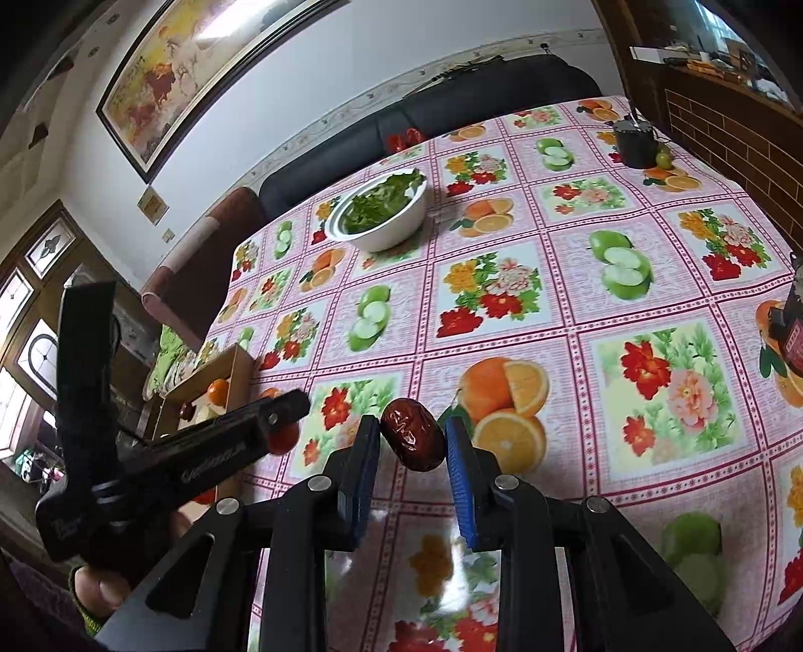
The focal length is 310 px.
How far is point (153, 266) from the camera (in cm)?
217.8
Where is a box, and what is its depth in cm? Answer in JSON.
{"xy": [236, 371], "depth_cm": 33.1}
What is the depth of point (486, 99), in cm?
99.6
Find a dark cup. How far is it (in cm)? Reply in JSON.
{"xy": [637, 140], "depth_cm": 23.4}
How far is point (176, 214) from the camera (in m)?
1.766
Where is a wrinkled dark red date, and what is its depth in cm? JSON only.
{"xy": [413, 439], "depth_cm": 11.5}
